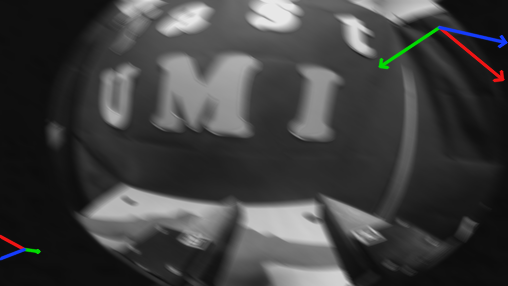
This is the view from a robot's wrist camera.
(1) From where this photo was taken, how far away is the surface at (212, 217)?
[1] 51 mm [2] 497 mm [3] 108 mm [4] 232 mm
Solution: 3
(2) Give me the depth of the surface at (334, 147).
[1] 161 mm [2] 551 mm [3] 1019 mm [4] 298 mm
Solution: 2
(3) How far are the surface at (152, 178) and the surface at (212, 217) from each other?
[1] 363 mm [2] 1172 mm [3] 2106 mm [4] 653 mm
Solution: 4
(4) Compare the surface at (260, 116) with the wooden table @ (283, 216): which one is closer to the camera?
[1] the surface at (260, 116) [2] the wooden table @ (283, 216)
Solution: 1
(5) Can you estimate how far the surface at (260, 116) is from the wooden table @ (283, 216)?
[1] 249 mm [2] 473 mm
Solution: 2
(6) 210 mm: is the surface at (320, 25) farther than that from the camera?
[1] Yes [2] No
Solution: 1
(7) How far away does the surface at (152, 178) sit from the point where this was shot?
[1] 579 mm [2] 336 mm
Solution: 1
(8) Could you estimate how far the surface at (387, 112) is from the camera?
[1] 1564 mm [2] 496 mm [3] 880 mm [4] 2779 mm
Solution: 2
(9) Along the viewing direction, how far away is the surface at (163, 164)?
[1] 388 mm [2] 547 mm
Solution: 2
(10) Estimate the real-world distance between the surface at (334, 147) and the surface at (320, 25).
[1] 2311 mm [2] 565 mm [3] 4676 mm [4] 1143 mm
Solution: 2
